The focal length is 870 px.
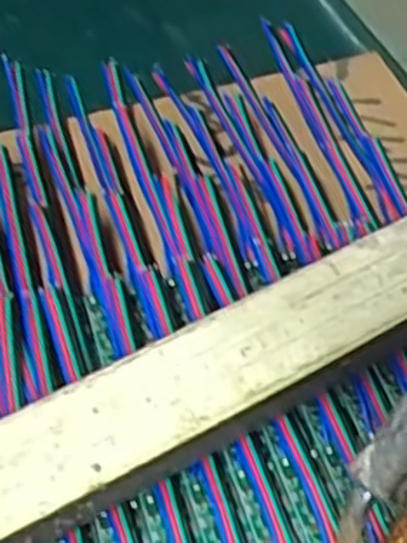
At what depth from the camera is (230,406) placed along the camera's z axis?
21.1 centimetres

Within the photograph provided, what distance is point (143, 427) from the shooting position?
20.6cm

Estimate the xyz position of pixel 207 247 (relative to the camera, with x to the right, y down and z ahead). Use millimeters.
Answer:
(1, -7, 264)

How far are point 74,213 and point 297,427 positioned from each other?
9.6 centimetres

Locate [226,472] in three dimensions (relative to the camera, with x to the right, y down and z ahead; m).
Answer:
(0.006, 0.052, 0.223)

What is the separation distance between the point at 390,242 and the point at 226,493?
0.269 feet

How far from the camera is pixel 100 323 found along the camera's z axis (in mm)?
252

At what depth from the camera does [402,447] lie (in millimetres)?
183

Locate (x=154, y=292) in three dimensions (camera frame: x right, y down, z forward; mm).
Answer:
(-14, 6, 254)

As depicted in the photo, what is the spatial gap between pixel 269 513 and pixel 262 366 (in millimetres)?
37

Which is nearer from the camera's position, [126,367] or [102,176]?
[126,367]

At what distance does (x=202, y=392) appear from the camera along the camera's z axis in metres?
0.213

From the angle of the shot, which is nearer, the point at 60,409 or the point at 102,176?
the point at 60,409

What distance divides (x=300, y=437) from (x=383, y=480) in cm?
4.9

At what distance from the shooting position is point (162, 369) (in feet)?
0.708

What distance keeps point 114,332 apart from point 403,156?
12.1 centimetres

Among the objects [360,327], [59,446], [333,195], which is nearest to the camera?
[59,446]

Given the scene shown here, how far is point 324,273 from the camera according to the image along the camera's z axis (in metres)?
0.235

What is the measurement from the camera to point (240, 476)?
0.223m

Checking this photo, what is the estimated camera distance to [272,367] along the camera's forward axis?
0.714 feet

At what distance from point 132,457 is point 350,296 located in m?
0.073

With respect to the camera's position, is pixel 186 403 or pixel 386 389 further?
pixel 386 389

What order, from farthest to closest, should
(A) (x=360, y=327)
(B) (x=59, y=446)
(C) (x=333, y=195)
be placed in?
1. (C) (x=333, y=195)
2. (A) (x=360, y=327)
3. (B) (x=59, y=446)
